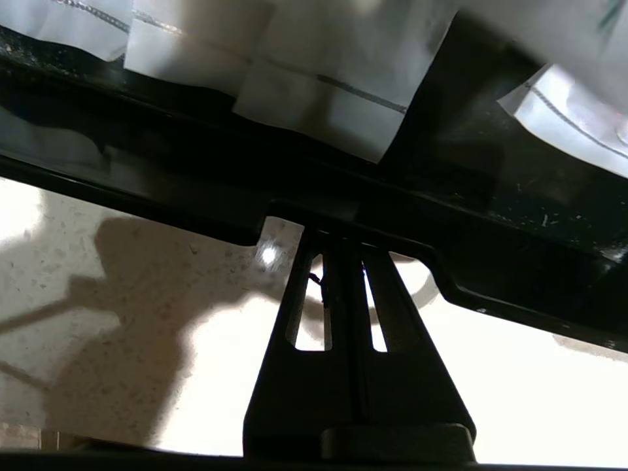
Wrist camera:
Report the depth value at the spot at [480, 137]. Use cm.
Somewhere near 13.4 centimeters.

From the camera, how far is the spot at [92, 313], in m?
The depth is 0.171 meters.

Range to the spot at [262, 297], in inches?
6.7 inches, roughly.

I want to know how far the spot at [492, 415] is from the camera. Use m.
I'd estimate 0.215 meters.

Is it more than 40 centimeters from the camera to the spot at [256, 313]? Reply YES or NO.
NO.

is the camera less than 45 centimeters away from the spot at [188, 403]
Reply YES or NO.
YES.

